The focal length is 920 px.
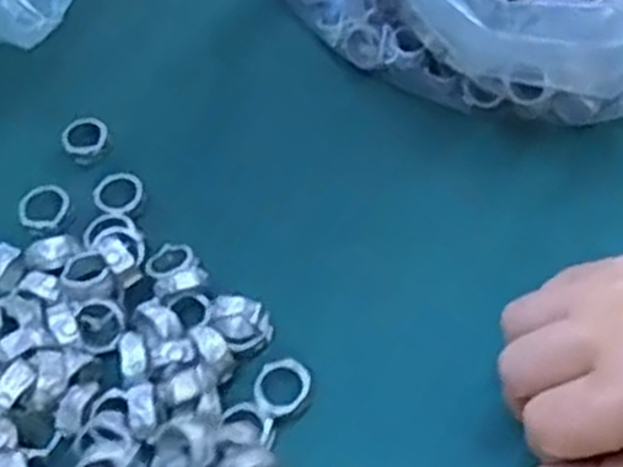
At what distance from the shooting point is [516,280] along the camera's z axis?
0.39m

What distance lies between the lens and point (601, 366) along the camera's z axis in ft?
0.94

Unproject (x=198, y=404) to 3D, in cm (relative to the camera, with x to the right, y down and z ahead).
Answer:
(-4.1, 6.4, 35.0)

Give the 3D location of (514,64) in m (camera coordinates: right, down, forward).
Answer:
(0.085, -0.071, 0.374)

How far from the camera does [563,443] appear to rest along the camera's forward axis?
289 mm

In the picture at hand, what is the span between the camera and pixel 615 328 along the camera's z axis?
0.29 metres

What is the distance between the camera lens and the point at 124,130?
44.8 cm

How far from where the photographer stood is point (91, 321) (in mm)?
393

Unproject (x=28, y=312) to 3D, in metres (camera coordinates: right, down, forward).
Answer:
(-0.108, 0.031, 0.376)

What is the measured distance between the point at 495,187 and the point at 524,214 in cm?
1.8

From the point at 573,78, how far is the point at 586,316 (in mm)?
115

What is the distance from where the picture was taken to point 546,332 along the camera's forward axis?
0.31 meters

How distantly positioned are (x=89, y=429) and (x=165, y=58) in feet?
0.62

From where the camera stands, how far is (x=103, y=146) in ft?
1.46

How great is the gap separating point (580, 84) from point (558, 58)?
0.58 inches

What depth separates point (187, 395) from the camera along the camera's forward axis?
349mm

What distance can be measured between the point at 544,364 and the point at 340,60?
20.6 cm
